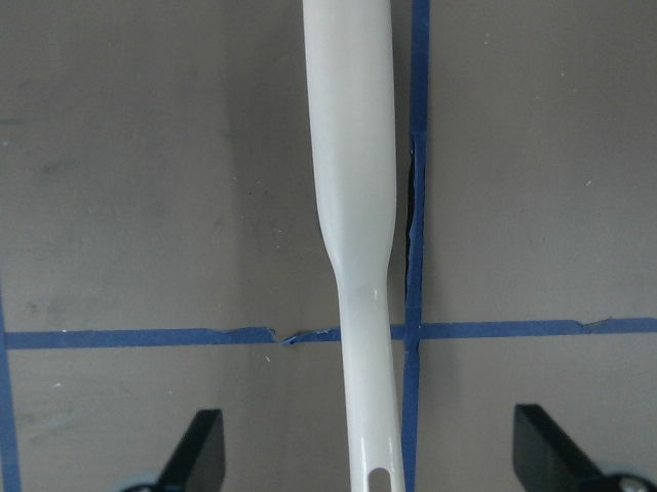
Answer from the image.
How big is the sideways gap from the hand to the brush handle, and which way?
0.5 cm left
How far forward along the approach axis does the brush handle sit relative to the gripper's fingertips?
5.9 cm
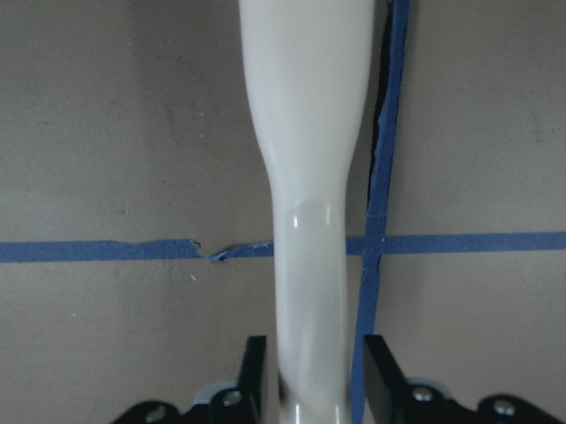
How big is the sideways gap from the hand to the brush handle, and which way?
0.6 cm left
